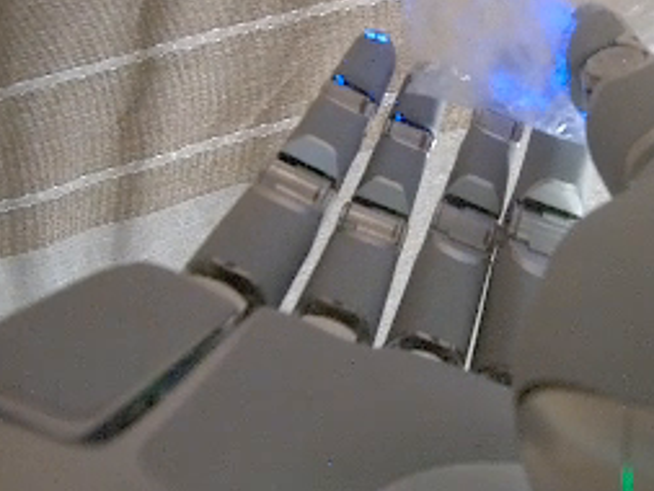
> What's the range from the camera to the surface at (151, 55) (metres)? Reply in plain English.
The camera is separated from the surface at (151, 55) by 0.698 m.
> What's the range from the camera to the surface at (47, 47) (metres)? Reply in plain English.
The camera is separated from the surface at (47, 47) by 0.702 m.
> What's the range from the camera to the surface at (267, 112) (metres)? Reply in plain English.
The camera is separated from the surface at (267, 112) by 0.713 m.
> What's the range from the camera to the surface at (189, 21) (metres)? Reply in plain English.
The camera is separated from the surface at (189, 21) by 0.684 m.
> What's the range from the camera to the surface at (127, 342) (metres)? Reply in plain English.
The camera is separated from the surface at (127, 342) by 0.075 m.
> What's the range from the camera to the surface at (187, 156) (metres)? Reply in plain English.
The camera is separated from the surface at (187, 156) by 0.734 m.
